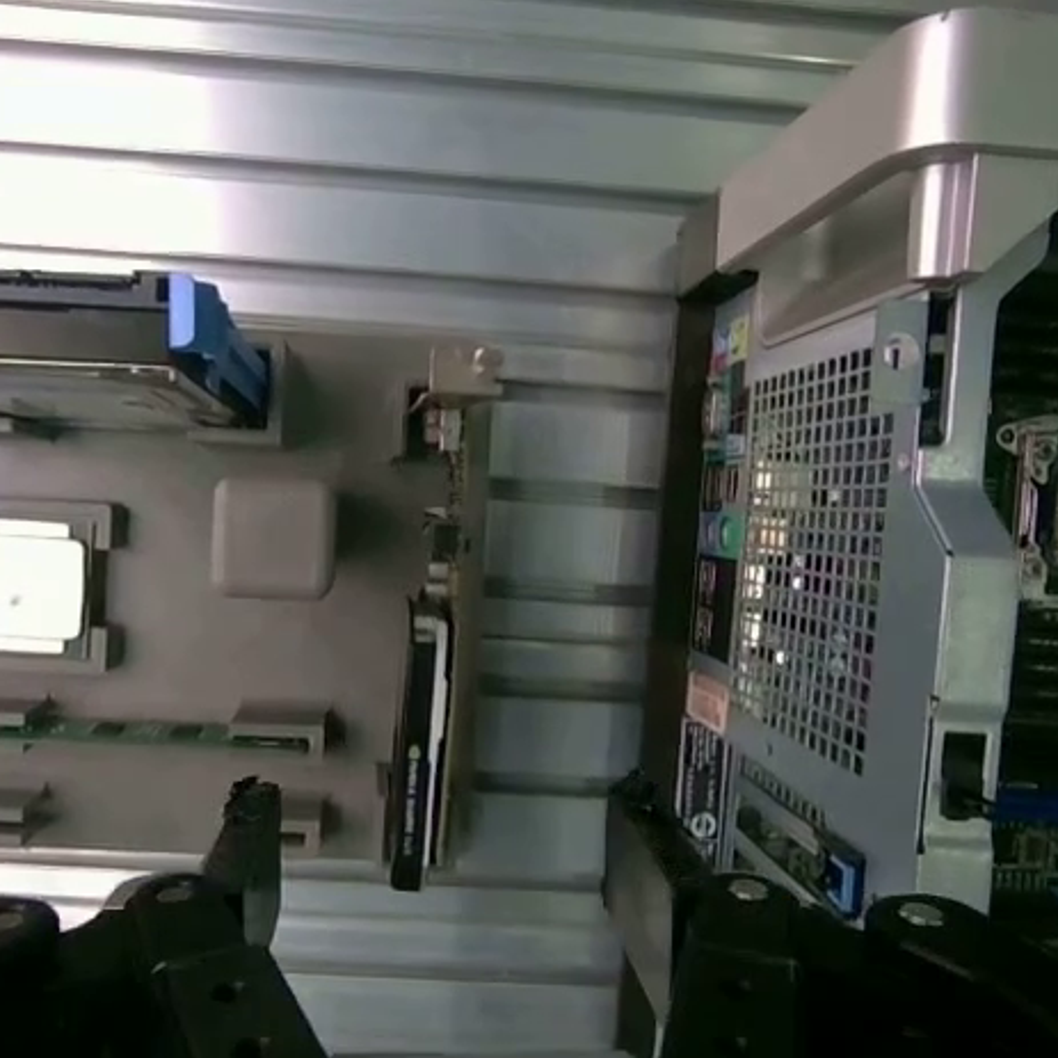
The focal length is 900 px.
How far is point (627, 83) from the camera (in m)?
0.358
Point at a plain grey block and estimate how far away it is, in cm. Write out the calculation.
Location: (273, 524)
Edges: (213, 539), (334, 539)
Span in the image = 334 - 213 = 121 px
Real span ~ 2.9 cm
Depth = focal length * real span / span in the image = 900 * 2.9 / 121 = 21.6 cm
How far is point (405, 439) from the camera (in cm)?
31.9
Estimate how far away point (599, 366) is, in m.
0.362
